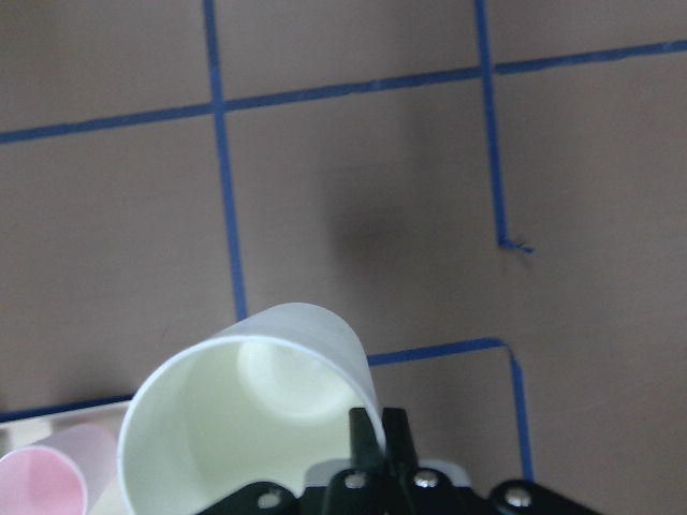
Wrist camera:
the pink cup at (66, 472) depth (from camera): 42.4 cm.
